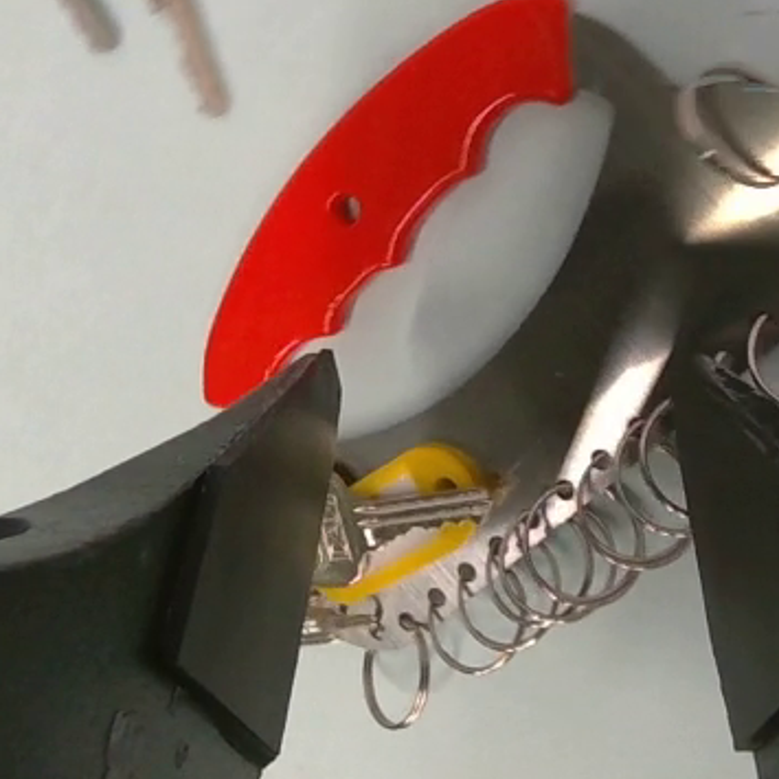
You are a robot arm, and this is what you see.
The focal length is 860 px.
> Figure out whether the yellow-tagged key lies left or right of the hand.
left
